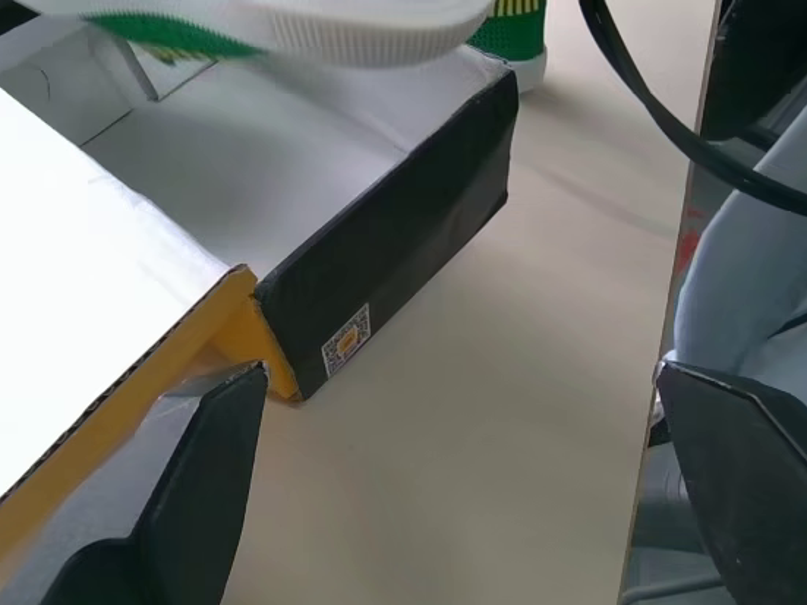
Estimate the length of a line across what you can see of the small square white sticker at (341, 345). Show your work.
Real span ≈ 2.3 cm
Endpoints: (324, 364), (369, 318)
Span in the image = √((369 − 324)² + (364 − 318)²) = 64 px
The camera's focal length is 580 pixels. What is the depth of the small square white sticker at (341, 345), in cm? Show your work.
Distance = focal length × real span / span in the image = 580 × 2.3 / 64 = 20.8 cm
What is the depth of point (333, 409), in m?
0.196
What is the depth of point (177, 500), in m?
0.066
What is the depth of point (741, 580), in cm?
7.8
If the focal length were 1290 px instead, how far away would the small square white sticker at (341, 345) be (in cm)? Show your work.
Distance = focal length × real span / span in the image = 1290 × 2.3 / 64 = 46.4 cm
